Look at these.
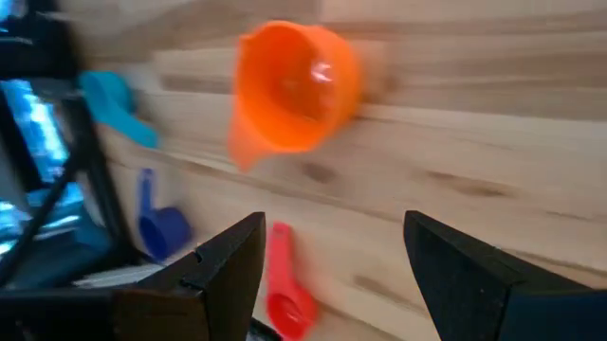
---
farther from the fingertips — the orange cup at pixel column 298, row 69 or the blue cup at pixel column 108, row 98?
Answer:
blue cup
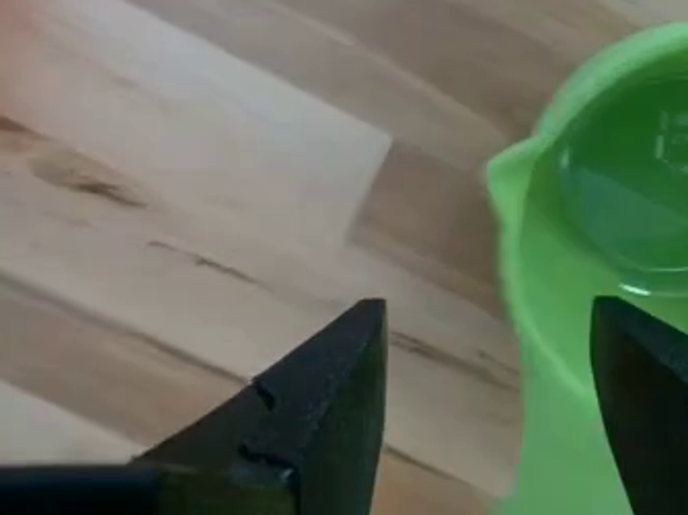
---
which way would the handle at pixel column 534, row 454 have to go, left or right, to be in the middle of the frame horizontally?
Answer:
left
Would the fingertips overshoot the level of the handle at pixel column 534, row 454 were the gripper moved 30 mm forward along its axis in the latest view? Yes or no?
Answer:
Yes
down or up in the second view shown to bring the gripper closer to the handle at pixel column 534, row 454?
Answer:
down
